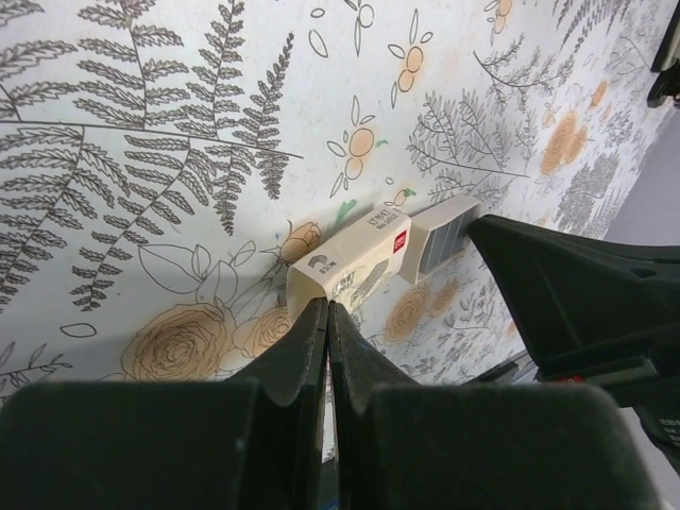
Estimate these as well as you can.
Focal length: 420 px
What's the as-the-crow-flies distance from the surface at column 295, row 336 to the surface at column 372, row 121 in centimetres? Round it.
roughly 9 cm

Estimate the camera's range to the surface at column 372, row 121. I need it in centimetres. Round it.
roughly 15 cm

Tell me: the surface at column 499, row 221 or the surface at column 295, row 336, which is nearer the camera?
the surface at column 295, row 336

